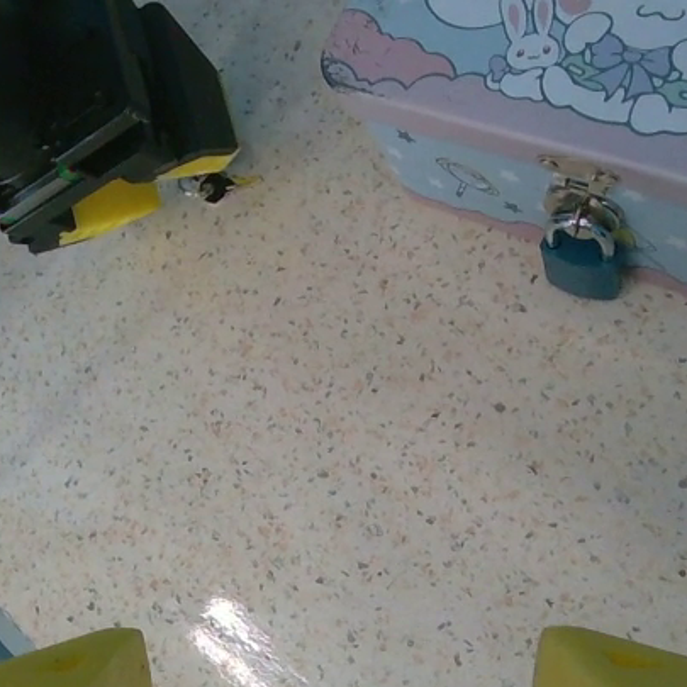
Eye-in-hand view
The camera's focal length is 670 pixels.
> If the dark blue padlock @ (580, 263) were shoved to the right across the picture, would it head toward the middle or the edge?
the edge
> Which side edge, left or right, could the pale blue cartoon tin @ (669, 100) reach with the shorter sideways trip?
right
